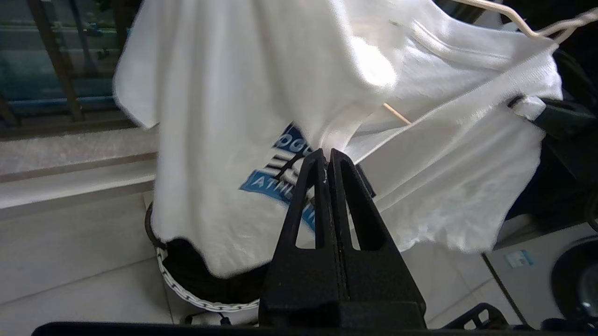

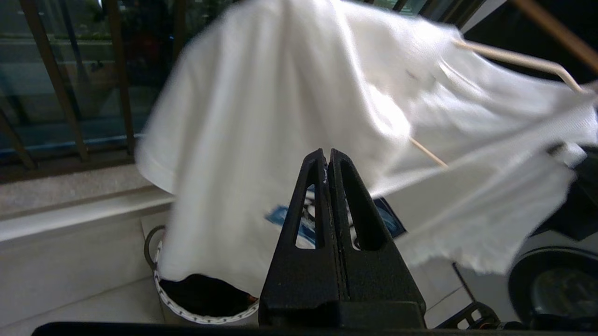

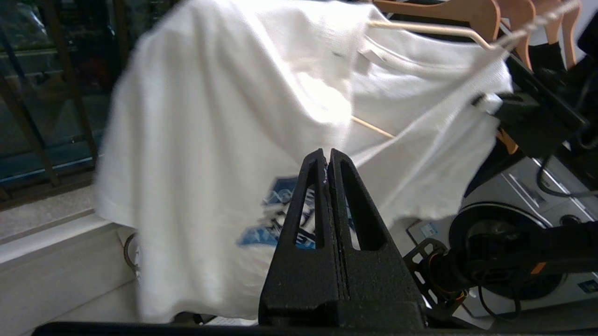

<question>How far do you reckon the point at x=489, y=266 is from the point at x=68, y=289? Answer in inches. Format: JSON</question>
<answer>{"answer_in": 56.6}</answer>
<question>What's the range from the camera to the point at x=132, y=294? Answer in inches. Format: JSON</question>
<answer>{"answer_in": 48.2}</answer>
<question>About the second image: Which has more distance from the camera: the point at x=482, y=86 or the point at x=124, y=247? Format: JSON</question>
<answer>{"answer": "point at x=124, y=247"}</answer>
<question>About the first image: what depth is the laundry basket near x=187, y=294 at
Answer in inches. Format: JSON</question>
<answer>{"answer_in": 27.9}</answer>
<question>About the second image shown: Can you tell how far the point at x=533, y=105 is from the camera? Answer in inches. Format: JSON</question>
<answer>{"answer_in": 9.5}</answer>
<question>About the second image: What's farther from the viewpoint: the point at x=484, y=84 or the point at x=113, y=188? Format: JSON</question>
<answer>{"answer": "point at x=113, y=188"}</answer>
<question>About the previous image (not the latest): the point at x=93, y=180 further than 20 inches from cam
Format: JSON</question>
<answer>{"answer": true}</answer>
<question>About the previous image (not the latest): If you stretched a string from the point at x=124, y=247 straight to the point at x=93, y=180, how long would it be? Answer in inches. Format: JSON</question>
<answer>{"answer_in": 12.4}</answer>
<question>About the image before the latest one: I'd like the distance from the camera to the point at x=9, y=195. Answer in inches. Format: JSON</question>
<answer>{"answer_in": 35.5}</answer>
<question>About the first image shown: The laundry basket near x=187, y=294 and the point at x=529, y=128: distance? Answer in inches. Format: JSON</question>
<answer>{"answer_in": 28.5}</answer>
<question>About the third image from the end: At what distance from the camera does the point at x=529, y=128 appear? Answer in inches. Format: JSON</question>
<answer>{"answer_in": 10.2}</answer>
